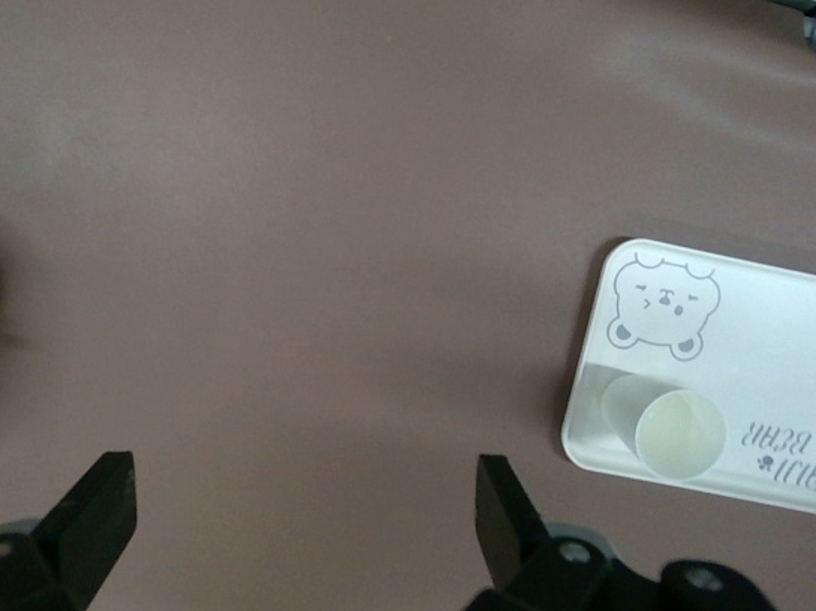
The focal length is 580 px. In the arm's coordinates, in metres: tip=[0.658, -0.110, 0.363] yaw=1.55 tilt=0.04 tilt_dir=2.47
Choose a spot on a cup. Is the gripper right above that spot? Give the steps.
Cup: at (673, 429)
Where the gripper would land: (321, 311)
Error right in the image ≈ 0.283 m
Error up in the image ≈ -0.093 m
Image right, in the arm's axes = (cos(yaw), sin(yaw)) = (cos(1.55), sin(1.55)) = (0.021, 1.000)
Image up, in the arm's axes = (-sin(yaw), cos(yaw)) = (-1.000, 0.021)
Move = error right * image right + error up * image up = 0.283 * (0.021, 1.000) + (-0.093) * (-1.000, 0.021) = (0.099, 0.281) m
Target = tip + move = (0.658, -0.110) + (0.099, 0.281) = (0.757, 0.171) m
Length of the move = sqrt(0.099^2 + 0.281^2) = 0.298 m
Lined up (within 0.02 m)? 0.298 >= 0.02, so no
